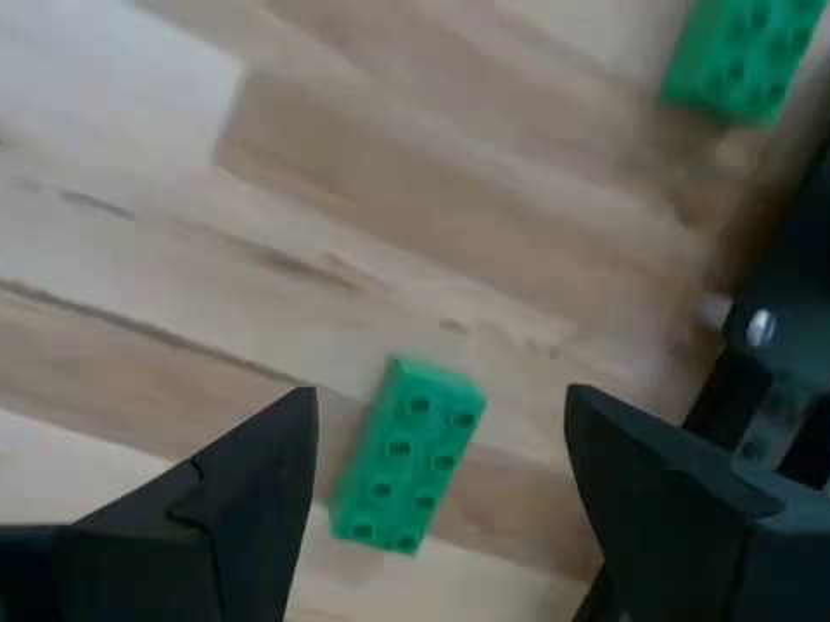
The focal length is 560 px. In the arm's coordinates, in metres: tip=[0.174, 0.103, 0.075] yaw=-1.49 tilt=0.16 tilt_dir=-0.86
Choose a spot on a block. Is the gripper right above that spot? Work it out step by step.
Block: pixel (427, 408)
Spot straight below the gripper: (394, 300)
Error right in the picture: about 0.009 m
Error up in the picture: about -0.034 m
Picture right, in the arm's axes = (cos(yaw), sin(yaw)) = (cos(-1.49), sin(-1.49)) = (0.081, -0.997)
Picture up, in the arm's axes = (-sin(yaw), cos(yaw)) = (0.997, 0.081)
Move = error right * picture right + error up * picture up = 0.009 * (0.081, -0.997) + (-0.034) * (0.997, 0.081) = (-0.033, -0.012) m
Goal = tip + move = (0.174, 0.103) + (-0.033, -0.012) = (0.141, 0.091) m
Distance to move = sqrt((-0.033)^2 + (-0.012)^2) = 0.035 m
Lined up (within 0.02 m)? 0.035 >= 0.02, so no
